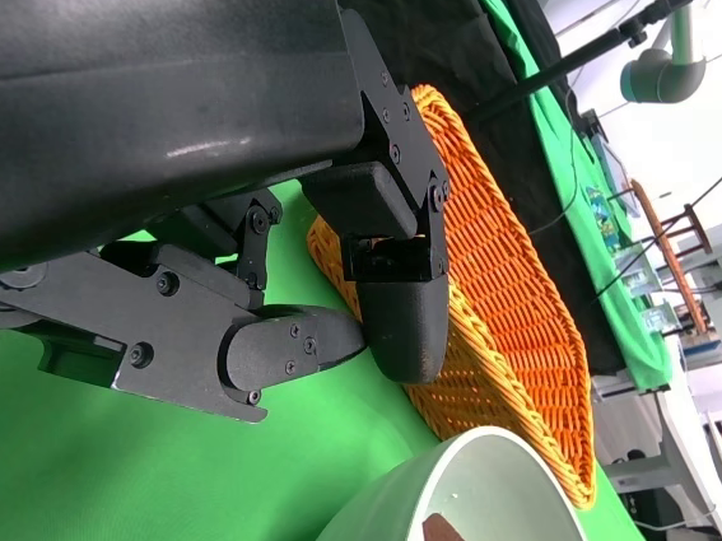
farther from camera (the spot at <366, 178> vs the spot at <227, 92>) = The spot at <366, 178>.
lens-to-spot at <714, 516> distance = 113.7 cm.
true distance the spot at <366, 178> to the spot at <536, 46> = 108.3 cm.
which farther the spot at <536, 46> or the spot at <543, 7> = The spot at <543, 7>.
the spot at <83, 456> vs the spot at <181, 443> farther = The spot at <181, 443>.
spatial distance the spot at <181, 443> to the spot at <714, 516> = 140.3 cm.
